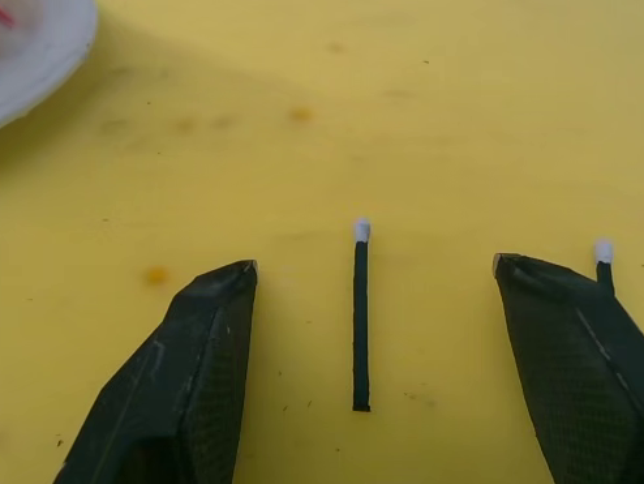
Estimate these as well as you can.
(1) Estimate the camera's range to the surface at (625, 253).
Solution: ~11.4 cm
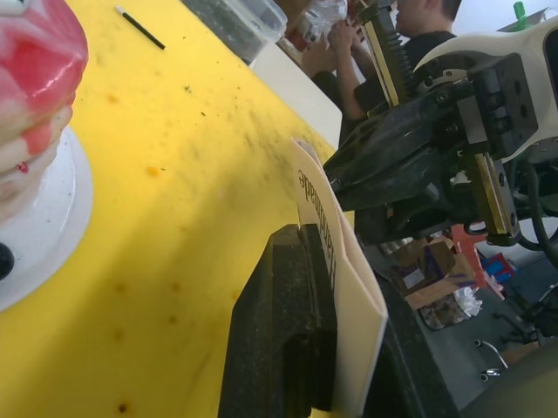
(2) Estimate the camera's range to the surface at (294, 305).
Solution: ~6.2 cm
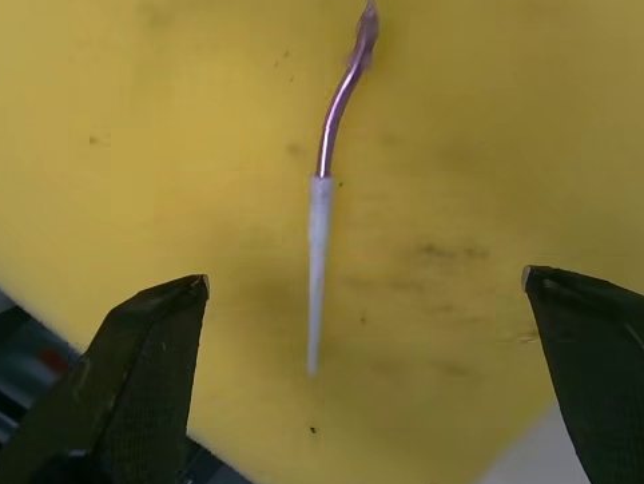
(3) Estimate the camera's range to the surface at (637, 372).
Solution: ~7.0 cm
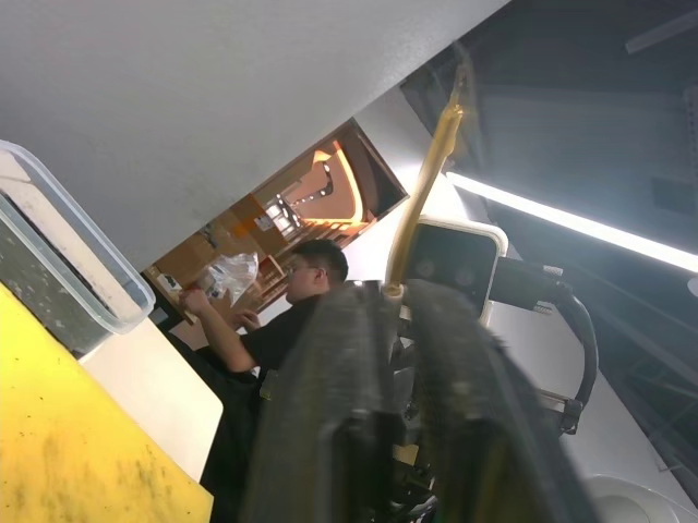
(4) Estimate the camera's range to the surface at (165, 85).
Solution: ~70.1 cm
